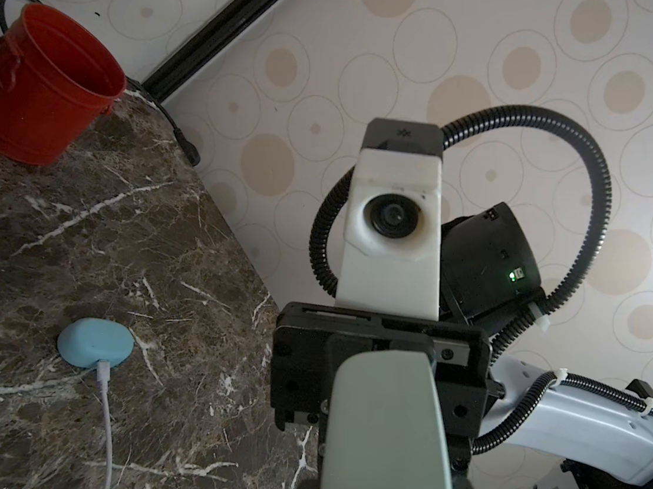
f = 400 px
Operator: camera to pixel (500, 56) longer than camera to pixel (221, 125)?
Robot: No
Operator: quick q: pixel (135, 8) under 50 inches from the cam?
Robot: Yes
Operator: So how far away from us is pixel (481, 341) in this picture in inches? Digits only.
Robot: 6.8
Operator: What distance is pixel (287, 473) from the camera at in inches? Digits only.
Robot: 21.0
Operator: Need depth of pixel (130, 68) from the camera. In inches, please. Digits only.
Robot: 29.4
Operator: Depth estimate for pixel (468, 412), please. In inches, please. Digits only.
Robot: 6.8
